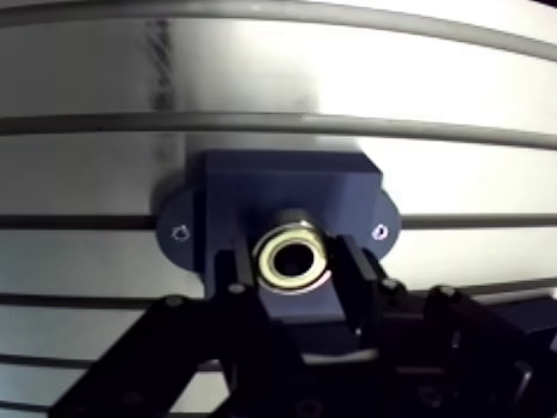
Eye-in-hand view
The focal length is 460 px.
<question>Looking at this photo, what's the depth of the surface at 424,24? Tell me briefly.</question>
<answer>0.196 m, roughly.</answer>
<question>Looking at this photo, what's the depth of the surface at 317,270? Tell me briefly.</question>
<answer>0.187 m, roughly.</answer>
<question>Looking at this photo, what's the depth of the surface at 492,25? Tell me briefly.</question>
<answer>0.195 m, roughly.</answer>
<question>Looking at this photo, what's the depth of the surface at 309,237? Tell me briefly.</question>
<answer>0.183 m, roughly.</answer>
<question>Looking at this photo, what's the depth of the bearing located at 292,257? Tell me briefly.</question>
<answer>0.188 m, roughly.</answer>
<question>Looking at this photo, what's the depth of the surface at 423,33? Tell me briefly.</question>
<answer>0.197 m, roughly.</answer>
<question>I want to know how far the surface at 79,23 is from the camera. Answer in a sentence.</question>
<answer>It's roughly 0.165 m from the lens.</answer>
